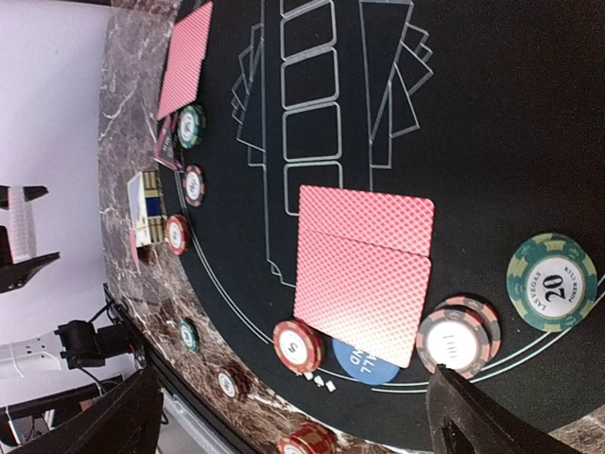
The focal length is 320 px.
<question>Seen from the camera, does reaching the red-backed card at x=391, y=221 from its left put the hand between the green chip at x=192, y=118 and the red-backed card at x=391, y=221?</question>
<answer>Yes</answer>
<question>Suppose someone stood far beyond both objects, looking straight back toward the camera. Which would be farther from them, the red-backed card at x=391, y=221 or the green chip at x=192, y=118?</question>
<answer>The red-backed card</answer>
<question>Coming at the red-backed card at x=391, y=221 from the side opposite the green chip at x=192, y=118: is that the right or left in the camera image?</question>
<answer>Right</answer>
